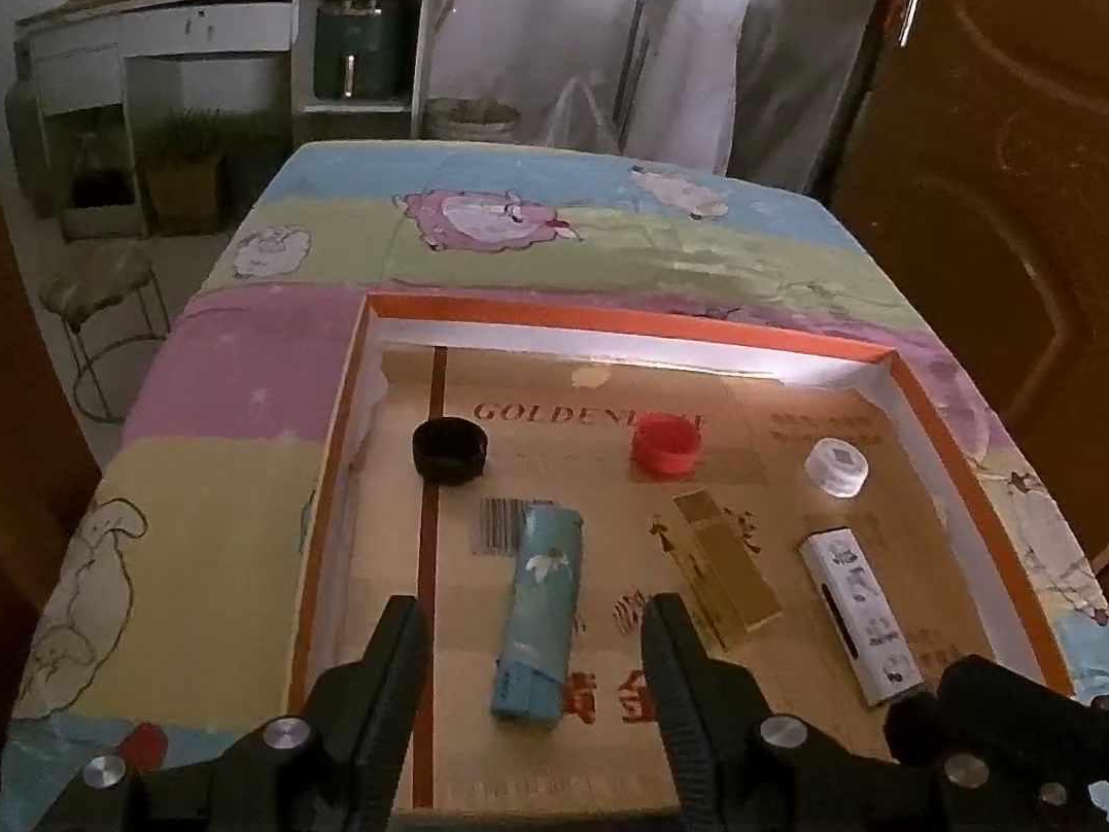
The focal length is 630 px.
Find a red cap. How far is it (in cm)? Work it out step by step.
Position in the image: (666, 445)
Opposite edges: (631, 441), (699, 452)
Apparent size = √((699 − 631)² + (452 − 441)²) = 69 px
True size ≈ 3.0 cm
Depth = focal length × true size / apparent size = 630 × 3.0 / 69 = 27.4 cm
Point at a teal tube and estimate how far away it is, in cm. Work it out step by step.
Position in the image: (540, 596)
Opposite edges: (509, 609), (575, 619)
Apparent size = √((575 − 509)² + (619 − 609)²) = 67 px
True size ≈ 2.2 cm
Depth = focal length × true size / apparent size = 630 × 2.2 / 67 = 20.7 cm
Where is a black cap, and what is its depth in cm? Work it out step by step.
Position in the image: (450, 447)
Opposite edges: (412, 452), (487, 452)
Apparent size = 487 − 412 = 75 px
True size ≈ 3.0 cm
Depth = focal length × true size / apparent size = 630 × 3.0 / 75 = 25.2 cm
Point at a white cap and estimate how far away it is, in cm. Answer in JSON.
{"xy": [836, 465], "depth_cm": 27.2}
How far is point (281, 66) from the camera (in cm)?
143.4
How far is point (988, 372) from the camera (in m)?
0.658
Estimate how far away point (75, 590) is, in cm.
18.6
